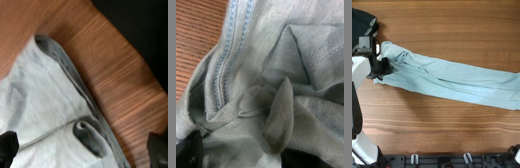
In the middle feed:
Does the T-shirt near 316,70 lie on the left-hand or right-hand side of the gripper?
right

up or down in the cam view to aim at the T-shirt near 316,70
up

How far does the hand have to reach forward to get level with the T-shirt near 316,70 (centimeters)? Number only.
0.6

